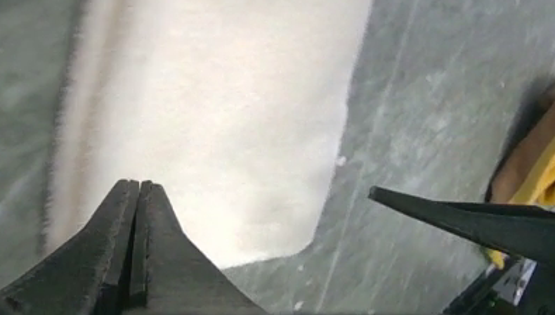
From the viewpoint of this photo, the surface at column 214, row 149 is 25.7 cm away.
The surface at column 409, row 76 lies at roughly 40.3 cm from the camera.
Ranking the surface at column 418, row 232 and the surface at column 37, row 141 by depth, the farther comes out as the surface at column 418, row 232.
